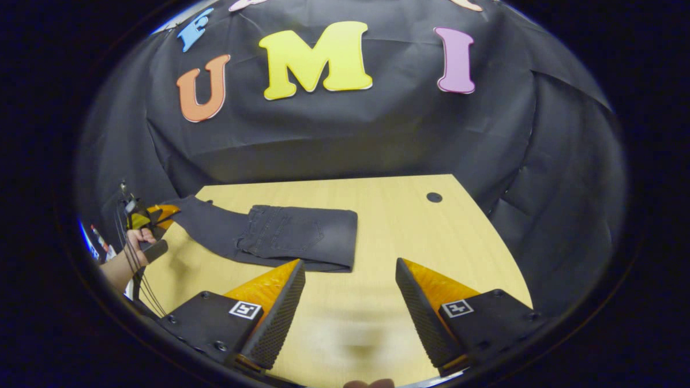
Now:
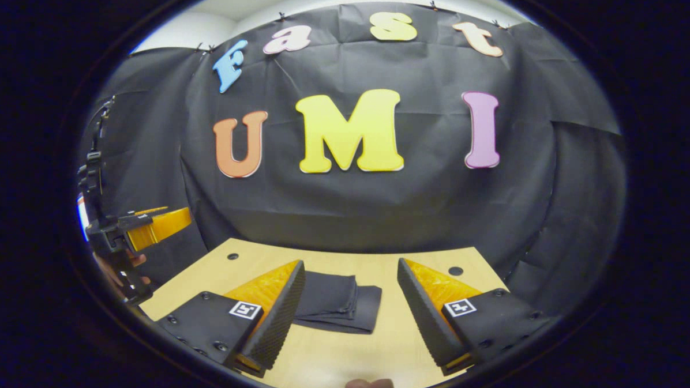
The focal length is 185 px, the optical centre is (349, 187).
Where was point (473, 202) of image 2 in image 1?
[448, 126]
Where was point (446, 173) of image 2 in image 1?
[419, 93]
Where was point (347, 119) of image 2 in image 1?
[312, 46]
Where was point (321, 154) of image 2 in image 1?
[285, 80]
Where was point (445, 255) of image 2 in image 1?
[422, 181]
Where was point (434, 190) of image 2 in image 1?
[405, 110]
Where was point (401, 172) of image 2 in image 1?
[370, 90]
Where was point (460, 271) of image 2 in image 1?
[439, 197]
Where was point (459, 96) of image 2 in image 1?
[431, 29]
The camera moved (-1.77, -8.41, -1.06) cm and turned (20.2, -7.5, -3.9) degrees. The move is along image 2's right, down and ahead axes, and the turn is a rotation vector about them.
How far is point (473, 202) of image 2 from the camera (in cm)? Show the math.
In image 1: (448, 126)
Lens distortion: too large to triangulate
Depth by eye ≈ 58.5 cm
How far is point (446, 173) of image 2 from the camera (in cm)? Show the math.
In image 1: (419, 93)
Lens distortion: too large to triangulate
Depth by eye ≈ 57.4 cm
